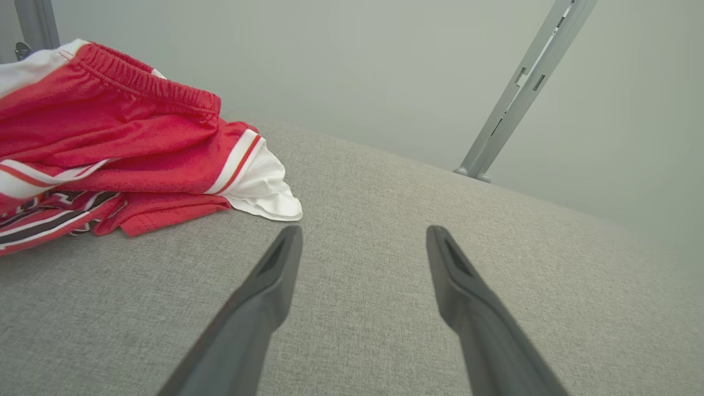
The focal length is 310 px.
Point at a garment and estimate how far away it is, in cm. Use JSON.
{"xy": [95, 159], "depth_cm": 19.7}
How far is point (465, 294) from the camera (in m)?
0.077
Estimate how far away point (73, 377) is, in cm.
15.3
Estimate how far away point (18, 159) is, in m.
0.181
